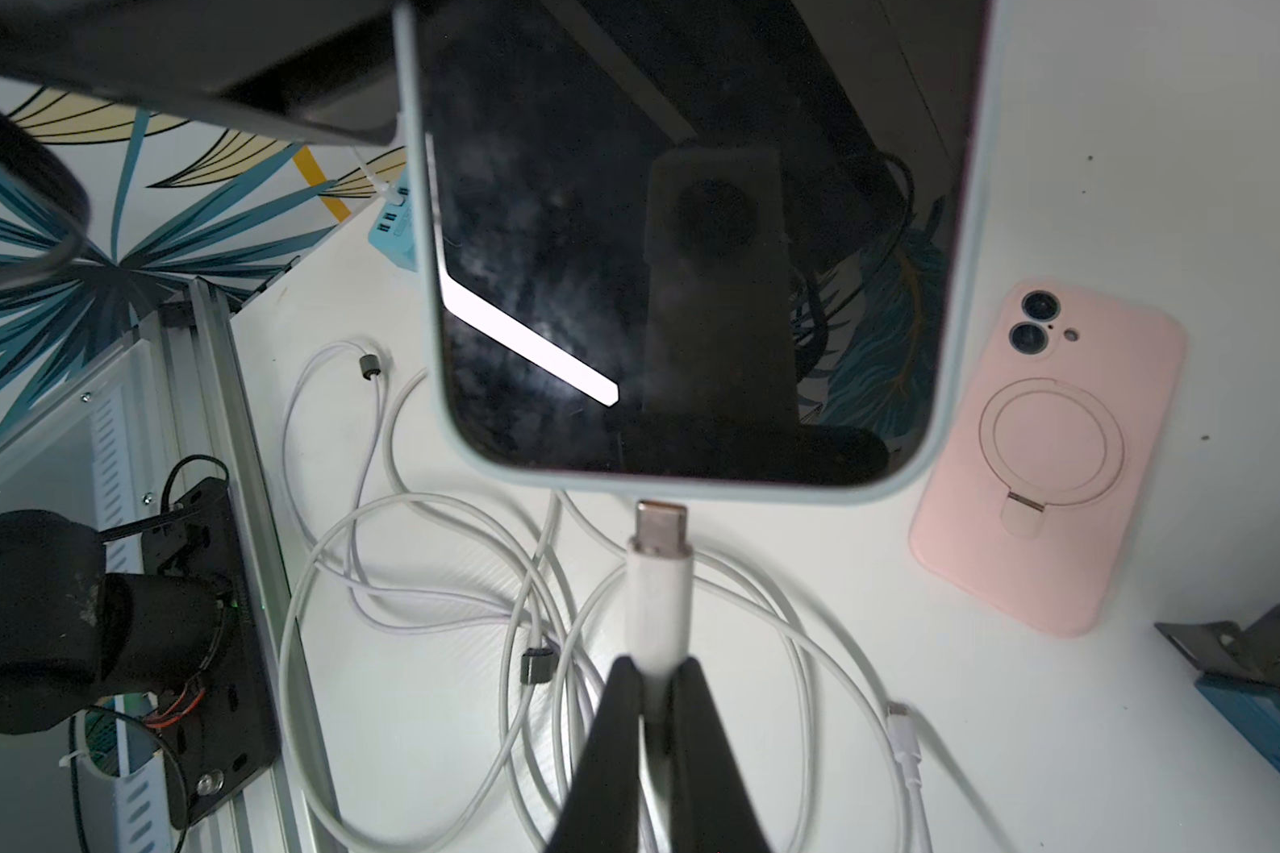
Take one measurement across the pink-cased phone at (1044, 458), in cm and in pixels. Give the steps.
Actual size ≈ 15.4 cm
Edges: (993, 605), (1102, 295)
Apparent size = √((1102 - 993)² + (605 - 295)²) = 329 px
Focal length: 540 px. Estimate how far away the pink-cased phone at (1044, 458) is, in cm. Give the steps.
Distance from the camera = focal length · actual size / apparent size = 540 · 15.4 / 329 = 25.3 cm
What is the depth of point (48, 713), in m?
0.282
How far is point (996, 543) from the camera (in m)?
0.248
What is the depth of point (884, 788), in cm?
23.7
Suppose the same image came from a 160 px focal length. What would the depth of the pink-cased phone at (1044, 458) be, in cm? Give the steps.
Distance from the camera = focal length · actual size / apparent size = 160 · 15.4 / 329 = 7.5 cm
